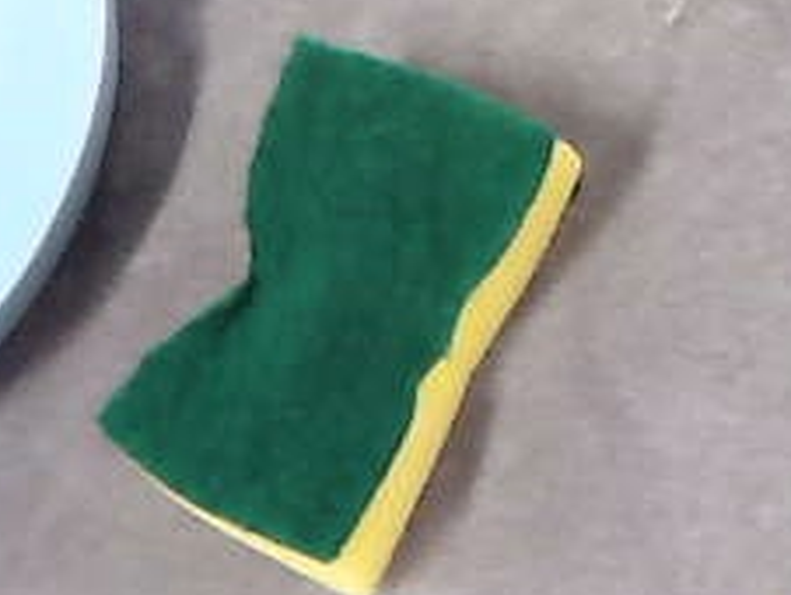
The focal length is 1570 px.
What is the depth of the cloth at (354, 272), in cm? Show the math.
Physical size ≈ 10.2 cm
Edge pixels: (224, 530), (453, 77)
Size in the image = √((453 - 224)² + (530 - 77)²) = 508 px
Distance = focal length × physical size / size in the image = 1570 × 10.2 / 508 = 31.5 cm
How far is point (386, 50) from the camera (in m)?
0.370
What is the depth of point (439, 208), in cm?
31.6
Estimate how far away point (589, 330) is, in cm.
32.9
